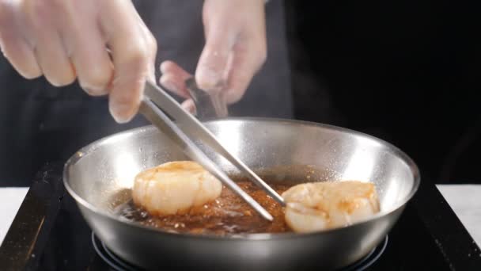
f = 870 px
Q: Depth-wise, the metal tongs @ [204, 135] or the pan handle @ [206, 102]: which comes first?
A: the metal tongs
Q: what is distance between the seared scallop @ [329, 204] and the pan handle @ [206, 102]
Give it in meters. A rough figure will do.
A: 0.18 meters
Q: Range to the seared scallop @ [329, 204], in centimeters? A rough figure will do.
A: 47 centimeters
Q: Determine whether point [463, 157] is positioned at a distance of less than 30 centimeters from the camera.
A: nope
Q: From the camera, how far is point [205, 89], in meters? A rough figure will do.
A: 0.61 meters
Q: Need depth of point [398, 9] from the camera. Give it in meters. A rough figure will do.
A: 0.71 meters
